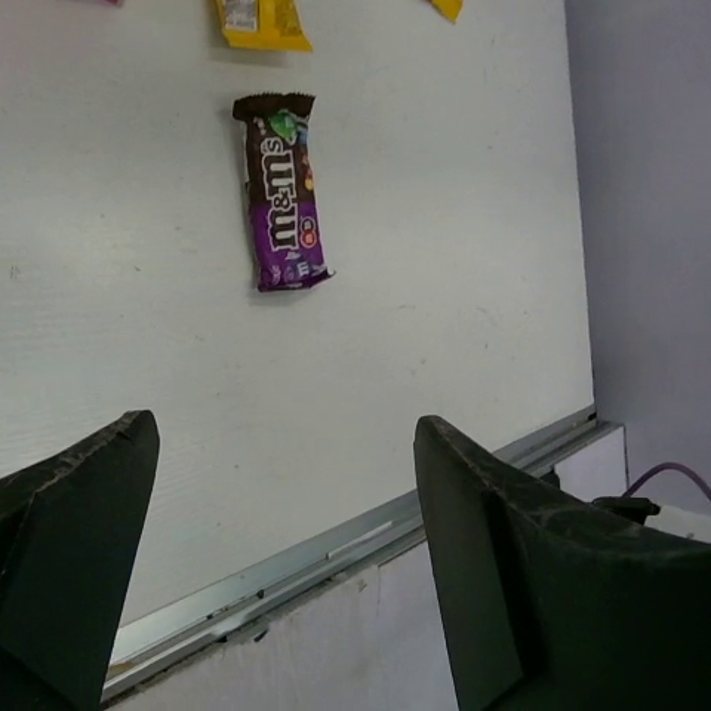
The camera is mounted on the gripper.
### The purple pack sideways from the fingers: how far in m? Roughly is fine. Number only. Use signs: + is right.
-0.01

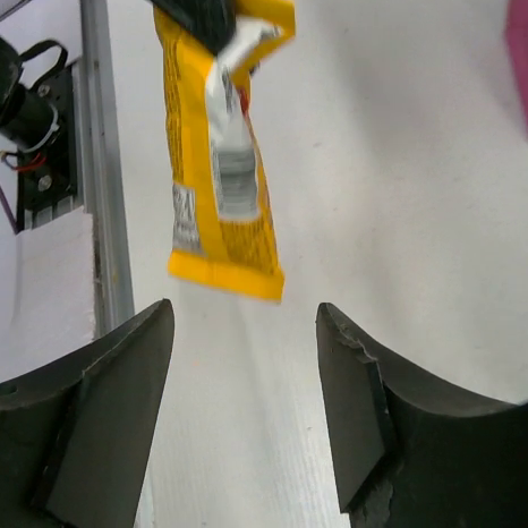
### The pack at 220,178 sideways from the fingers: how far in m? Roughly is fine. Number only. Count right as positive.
-0.01

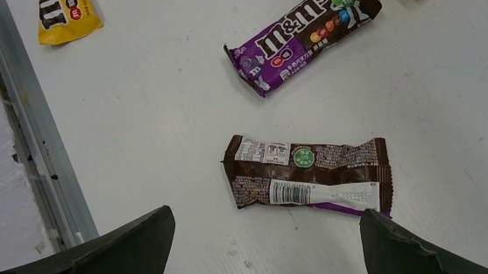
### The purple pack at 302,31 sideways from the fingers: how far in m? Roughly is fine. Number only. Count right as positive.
0.02

